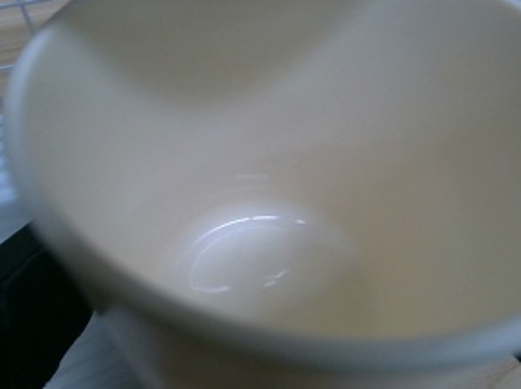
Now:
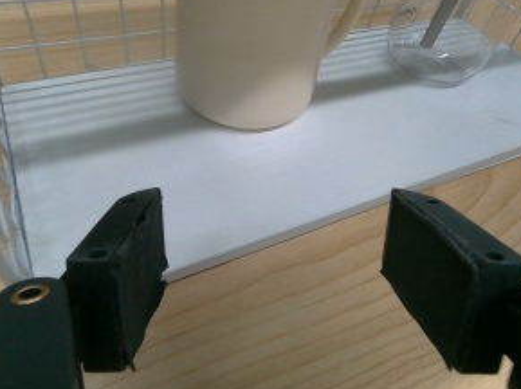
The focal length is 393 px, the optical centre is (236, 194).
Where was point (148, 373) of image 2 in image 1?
out of view
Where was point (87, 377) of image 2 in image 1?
out of view
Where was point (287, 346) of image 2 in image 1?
out of view
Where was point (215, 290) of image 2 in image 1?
out of view
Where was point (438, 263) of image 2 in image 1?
on the gripper
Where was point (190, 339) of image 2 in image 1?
out of view
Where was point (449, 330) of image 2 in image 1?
on the gripper
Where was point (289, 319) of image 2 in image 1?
out of view
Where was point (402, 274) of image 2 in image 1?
on the gripper
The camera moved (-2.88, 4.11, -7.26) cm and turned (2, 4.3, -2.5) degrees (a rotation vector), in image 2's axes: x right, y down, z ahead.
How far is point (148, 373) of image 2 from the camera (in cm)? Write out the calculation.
Same point in image 1: out of view, so can't triangulate
Depth by eye ≈ 15.4 cm
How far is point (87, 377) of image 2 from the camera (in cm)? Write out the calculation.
Same point in image 1: out of view, so can't triangulate
Depth by eye ≈ 15.1 cm
